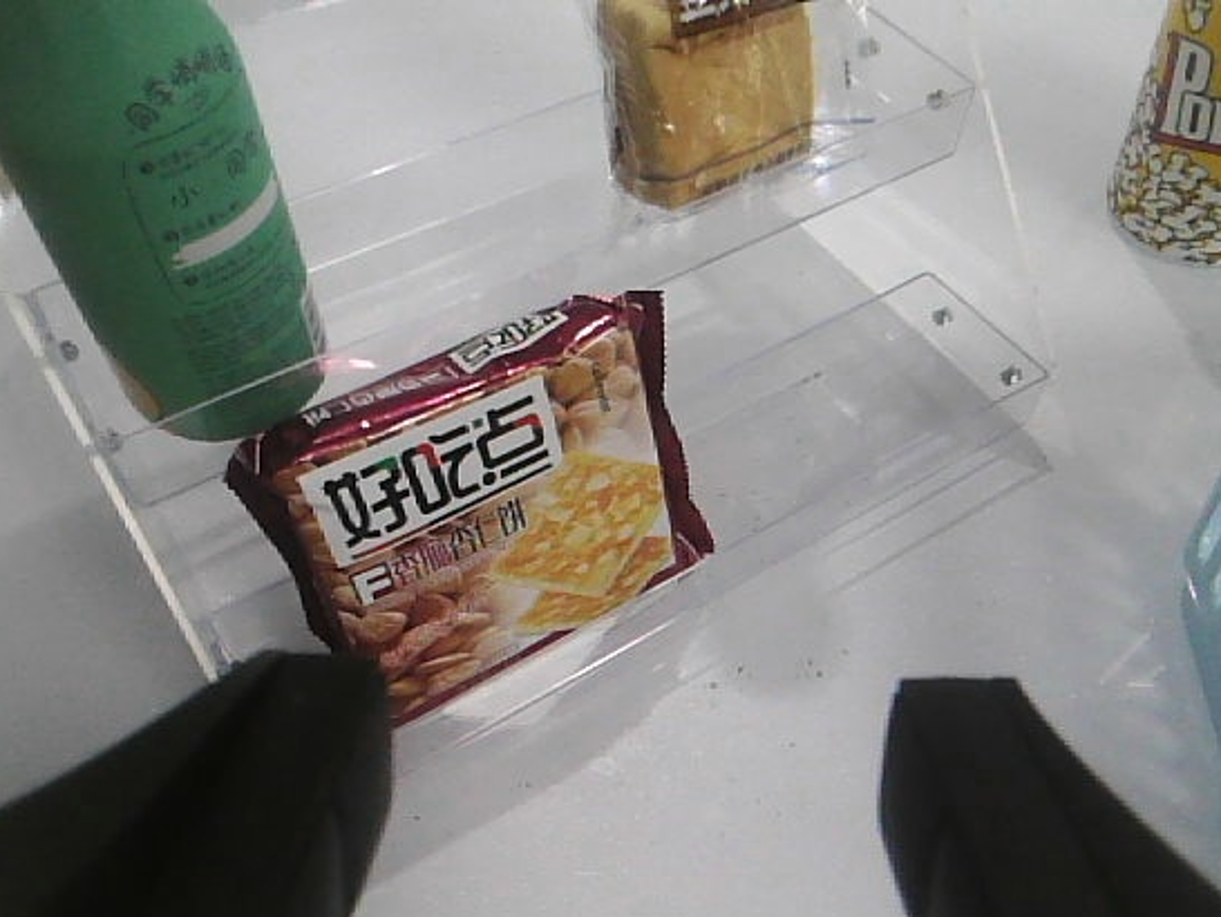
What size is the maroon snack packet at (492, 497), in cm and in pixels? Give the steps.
Actual size ≈ 13.5 cm
Edges: (301, 593), (667, 410)
Size in pixels = sqrt((667 - 301)^2 + (593 - 410)^2) = 409 px
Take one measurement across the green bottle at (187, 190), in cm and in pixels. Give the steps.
Actual size ≈ 6.2 cm
Edges: (44, 238), (271, 163)
Size in pixels = sqrt((271 - 44)^2 + (238 - 163)^2) = 239 px
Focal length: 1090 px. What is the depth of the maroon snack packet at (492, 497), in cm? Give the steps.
Depth = focal length * actual size / size in pixels = 1090 * 13.5 / 409 = 36.0 cm
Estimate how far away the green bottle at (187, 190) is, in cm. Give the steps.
Depth = focal length * actual size / size in pixels = 1090 * 6.2 / 239 = 28.3 cm
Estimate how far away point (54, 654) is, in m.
0.42
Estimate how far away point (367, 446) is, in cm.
32.4
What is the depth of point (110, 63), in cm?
26.0
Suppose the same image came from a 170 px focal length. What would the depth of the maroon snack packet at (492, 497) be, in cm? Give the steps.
Depth = focal length * actual size / size in pixels = 170 * 13.5 / 409 = 5.6 cm
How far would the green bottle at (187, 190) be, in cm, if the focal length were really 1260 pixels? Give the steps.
Depth = focal length * actual size / size in pixels = 1260 * 6.2 / 239 = 32.7 cm
